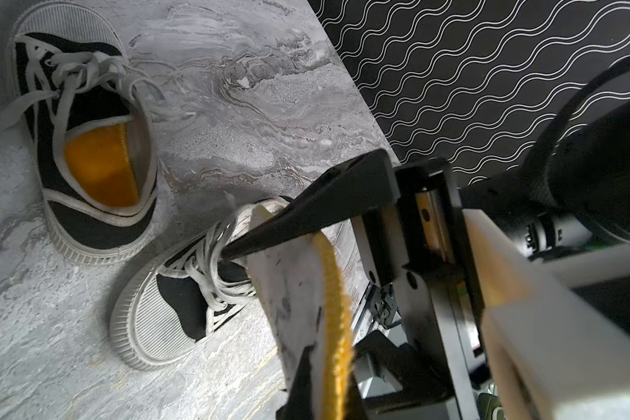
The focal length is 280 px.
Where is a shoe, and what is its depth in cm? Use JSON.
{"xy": [186, 292], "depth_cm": 27.8}
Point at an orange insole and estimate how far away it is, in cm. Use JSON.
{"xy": [98, 155], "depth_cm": 26.1}
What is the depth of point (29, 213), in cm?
24.6
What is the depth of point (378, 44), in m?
0.62
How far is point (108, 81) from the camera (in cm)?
25.1
